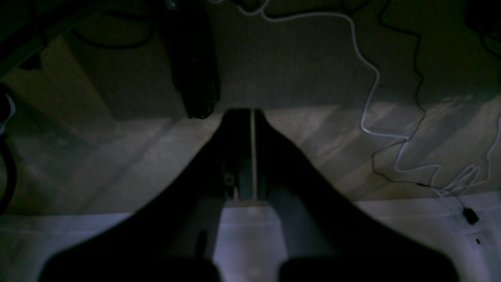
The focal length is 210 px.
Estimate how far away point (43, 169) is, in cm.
84.4
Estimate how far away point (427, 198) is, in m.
1.138
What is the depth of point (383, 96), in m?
0.677
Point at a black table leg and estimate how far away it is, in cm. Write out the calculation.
Location: (194, 58)
Edges: (170, 63), (214, 52)
Apparent span = sqrt((214 - 170)^2 + (63 - 52)^2) = 45 px
Actual span ≈ 11.3 cm
Distance from the camera = focal length * actual span / apparent span = 210 * 11.3 / 45 = 52.7 cm
